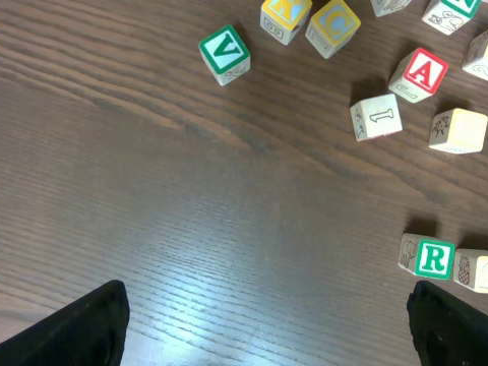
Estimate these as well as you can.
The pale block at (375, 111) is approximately 36 mm in width.
